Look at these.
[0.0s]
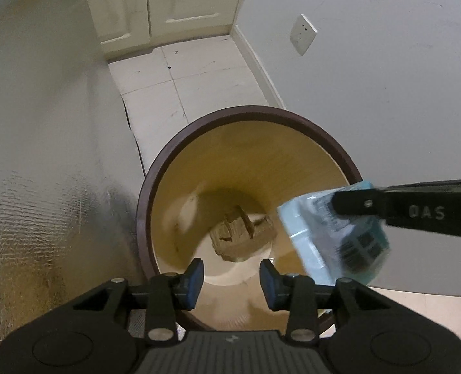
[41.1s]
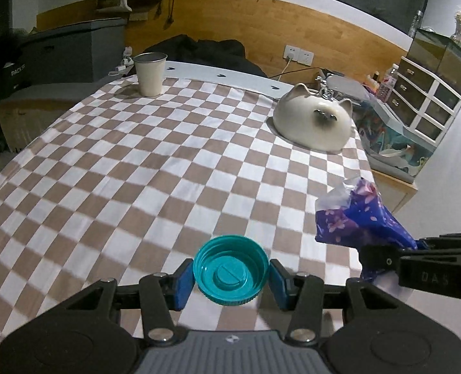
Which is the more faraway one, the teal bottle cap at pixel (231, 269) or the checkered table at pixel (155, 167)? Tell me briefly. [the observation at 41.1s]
The checkered table is the farther one.
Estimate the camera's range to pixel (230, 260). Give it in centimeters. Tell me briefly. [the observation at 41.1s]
About 14.7 cm from the camera.
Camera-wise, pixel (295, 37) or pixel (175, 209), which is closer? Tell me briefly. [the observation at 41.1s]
Pixel (175, 209) is nearer the lens.
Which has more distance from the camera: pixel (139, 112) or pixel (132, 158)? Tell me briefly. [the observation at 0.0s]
Looks like pixel (139, 112).
